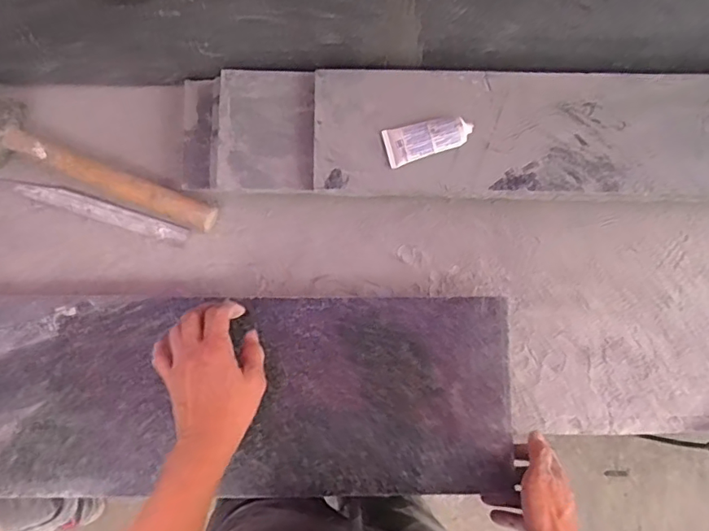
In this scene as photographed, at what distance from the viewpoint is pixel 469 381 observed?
23.99 inches

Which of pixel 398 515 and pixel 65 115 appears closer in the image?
pixel 65 115

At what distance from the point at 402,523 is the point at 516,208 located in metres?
0.500

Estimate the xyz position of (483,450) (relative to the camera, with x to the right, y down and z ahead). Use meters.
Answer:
(0.146, 0.209, 0.598)

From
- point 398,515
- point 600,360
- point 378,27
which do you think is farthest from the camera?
point 398,515

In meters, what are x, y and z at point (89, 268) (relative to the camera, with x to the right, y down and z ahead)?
(-0.335, 0.004, 0.660)

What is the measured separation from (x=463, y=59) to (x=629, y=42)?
192 mm

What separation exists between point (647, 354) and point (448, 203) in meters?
0.314

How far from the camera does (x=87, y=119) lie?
2.301 feet

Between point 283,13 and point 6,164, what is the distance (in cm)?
42.3

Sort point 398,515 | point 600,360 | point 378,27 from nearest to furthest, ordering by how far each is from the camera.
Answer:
point 378,27
point 600,360
point 398,515

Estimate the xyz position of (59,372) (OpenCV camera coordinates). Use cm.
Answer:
(-33.9, 12.3, 60.1)

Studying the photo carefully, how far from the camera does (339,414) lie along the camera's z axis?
0.605 metres

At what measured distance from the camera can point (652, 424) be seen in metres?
0.649

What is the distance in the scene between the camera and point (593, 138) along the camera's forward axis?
0.617m

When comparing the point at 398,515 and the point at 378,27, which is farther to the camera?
the point at 398,515

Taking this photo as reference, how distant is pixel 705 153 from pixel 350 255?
0.452 metres

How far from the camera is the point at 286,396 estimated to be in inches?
23.76

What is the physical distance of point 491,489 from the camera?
0.595 metres

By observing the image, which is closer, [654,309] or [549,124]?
[549,124]

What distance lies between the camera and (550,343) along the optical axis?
66.4cm

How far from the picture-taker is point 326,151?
60.2cm

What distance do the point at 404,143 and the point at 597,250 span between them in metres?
0.290
